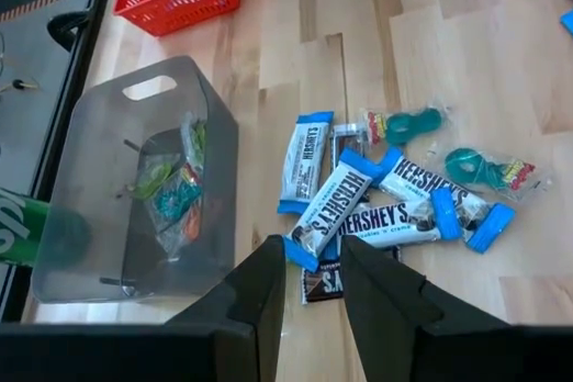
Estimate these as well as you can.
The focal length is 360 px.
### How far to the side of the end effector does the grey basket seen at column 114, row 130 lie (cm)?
Left 18.1 cm.

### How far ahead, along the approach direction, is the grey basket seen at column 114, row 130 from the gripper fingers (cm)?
About 26.3 cm.

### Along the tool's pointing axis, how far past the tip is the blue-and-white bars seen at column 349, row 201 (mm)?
About 143 mm.

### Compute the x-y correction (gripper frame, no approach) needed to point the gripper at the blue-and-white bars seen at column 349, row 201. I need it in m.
Right 0.039 m, down 0.042 m.

